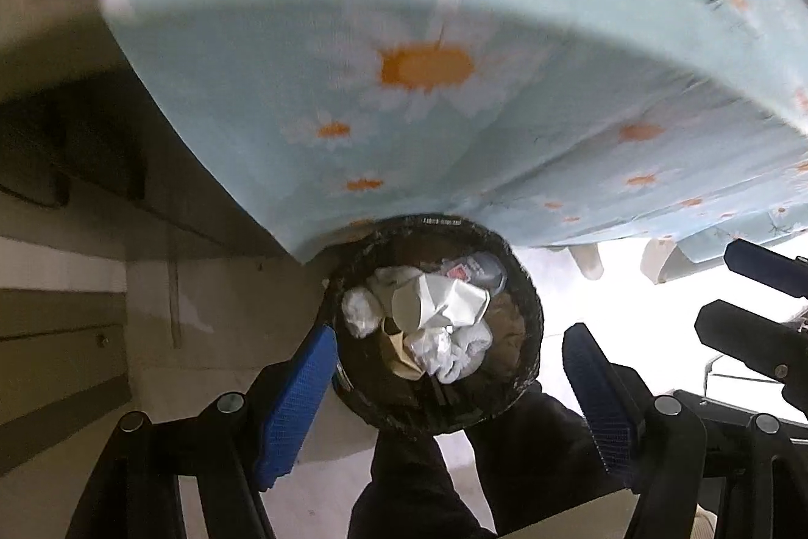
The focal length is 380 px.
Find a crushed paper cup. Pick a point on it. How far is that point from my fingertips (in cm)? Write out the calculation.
Where the fingertips would meet: at (452, 331), depth: about 13.1 cm
Crushed paper cup: at (431, 300), depth: about 37.5 cm
Ahead = object depth - fingertip depth = 37.5 - 13.1 = 24.4 cm
Right of the fingertips: about -2.1 cm
Down from the fingertips: about 3.2 cm
Straight-line distance = sqrt(ahead^2 + right^2 + down^2) = sqrt(24.4^2 + (-2.1)^2 + 3.2^2) = 24.7 cm
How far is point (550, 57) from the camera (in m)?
0.09
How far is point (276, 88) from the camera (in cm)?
9.2
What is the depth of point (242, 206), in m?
0.20
